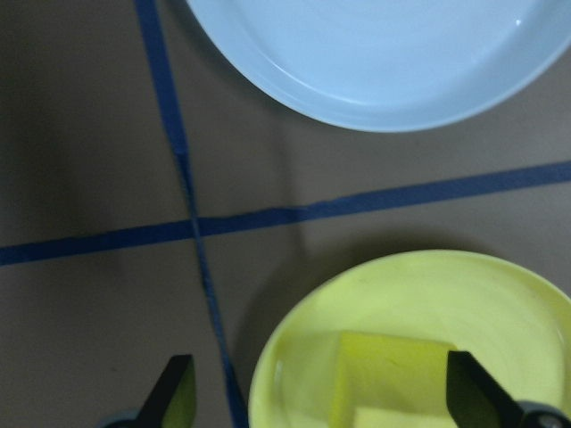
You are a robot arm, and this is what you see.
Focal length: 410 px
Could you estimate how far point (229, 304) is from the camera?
22.8 centimeters
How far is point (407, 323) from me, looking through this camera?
22.5 centimeters
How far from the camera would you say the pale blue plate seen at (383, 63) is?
19.3 centimeters
